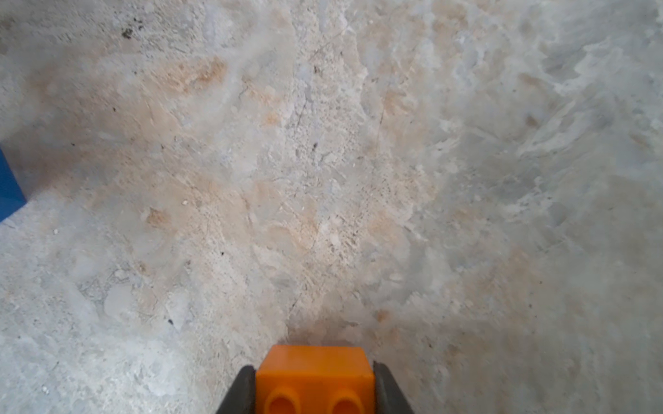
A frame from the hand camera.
- The orange brick at <313, 403> — depth in m?
- around 0.081 meters
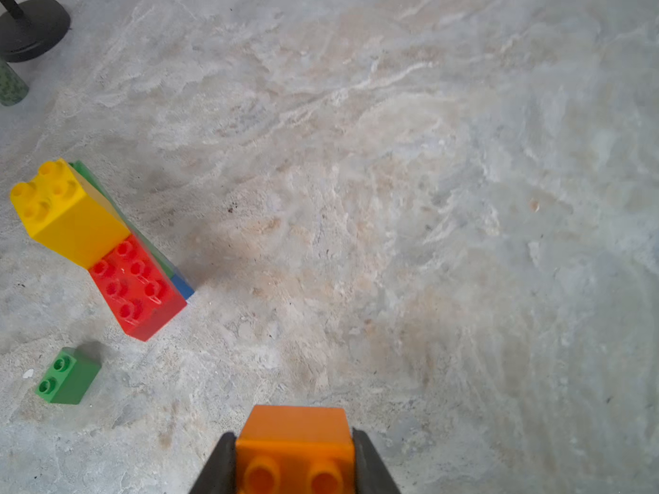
- The half-built fork at <109, 253> — depth in m?
- around 0.169 meters
